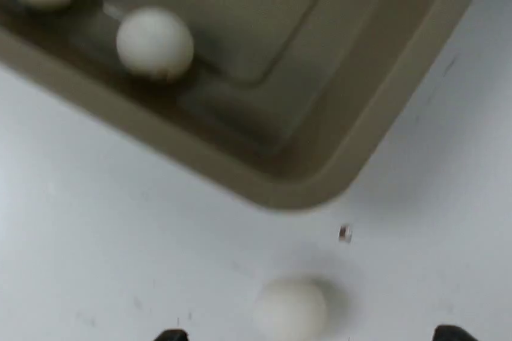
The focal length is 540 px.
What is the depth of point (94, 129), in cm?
30.8
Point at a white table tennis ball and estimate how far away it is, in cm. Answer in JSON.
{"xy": [154, 41], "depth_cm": 27.4}
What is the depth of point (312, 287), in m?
0.320
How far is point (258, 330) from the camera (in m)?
0.316
